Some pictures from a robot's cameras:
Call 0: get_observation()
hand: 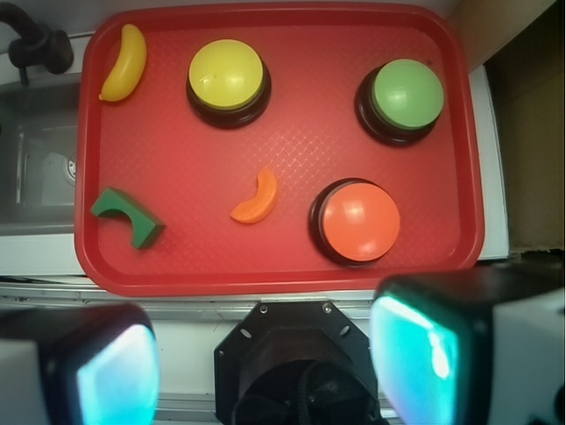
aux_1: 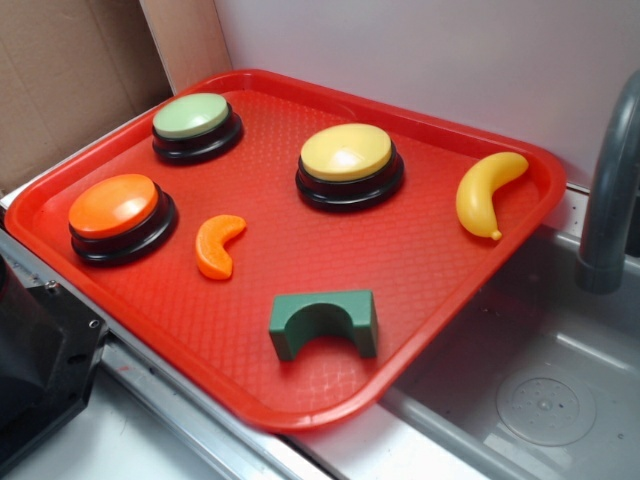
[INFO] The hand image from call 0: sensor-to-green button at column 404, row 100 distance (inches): 10.8
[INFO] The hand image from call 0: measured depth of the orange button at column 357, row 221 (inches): 10.5
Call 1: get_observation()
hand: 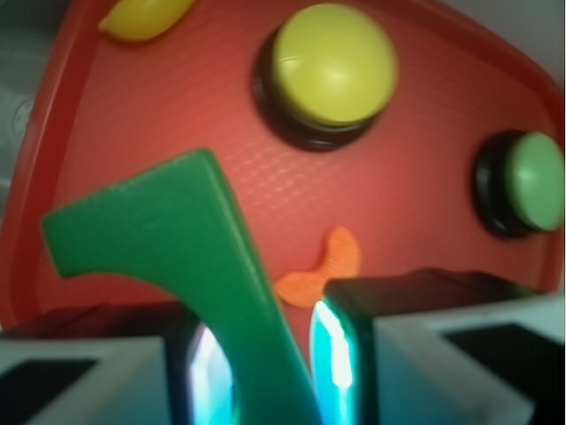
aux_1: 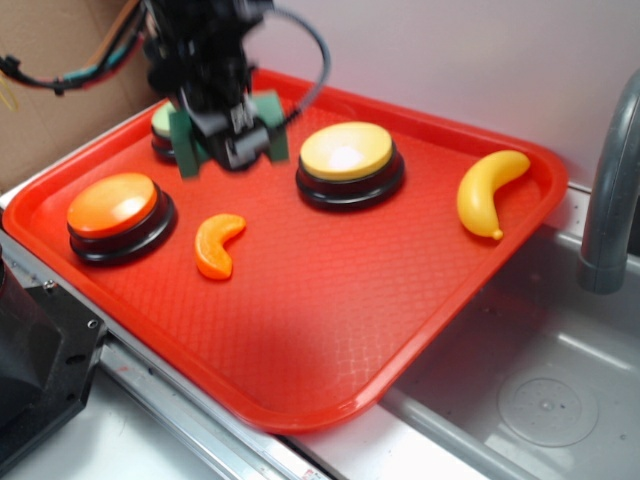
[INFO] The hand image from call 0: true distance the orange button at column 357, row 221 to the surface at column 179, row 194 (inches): 6.9
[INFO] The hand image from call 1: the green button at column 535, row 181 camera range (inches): 7.5
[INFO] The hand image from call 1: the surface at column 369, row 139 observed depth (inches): 7.7
